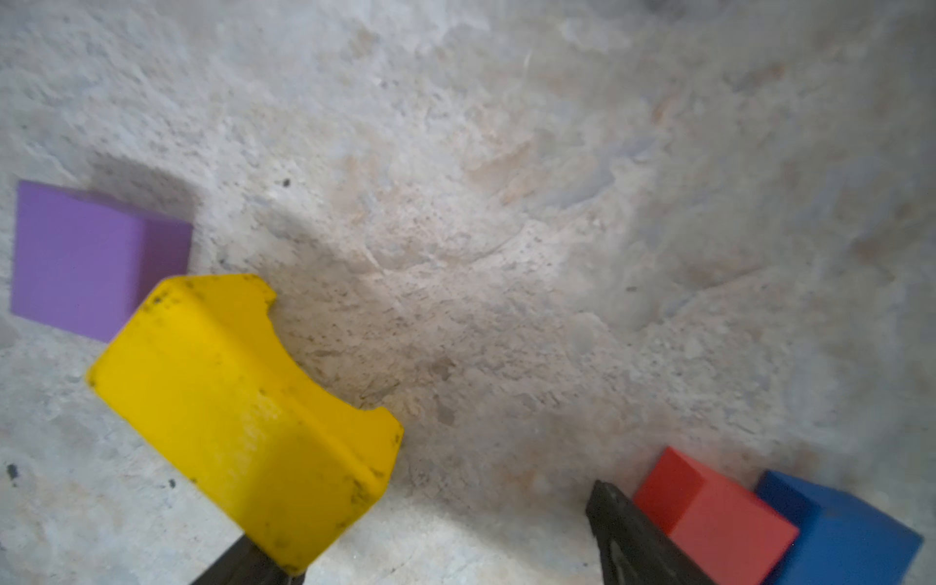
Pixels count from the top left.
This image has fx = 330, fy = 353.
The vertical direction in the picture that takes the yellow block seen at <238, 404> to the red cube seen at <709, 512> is down.
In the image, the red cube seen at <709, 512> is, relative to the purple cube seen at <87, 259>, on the right.
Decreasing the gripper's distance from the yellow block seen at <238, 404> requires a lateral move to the left.
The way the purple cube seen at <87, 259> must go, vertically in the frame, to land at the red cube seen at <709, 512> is down.
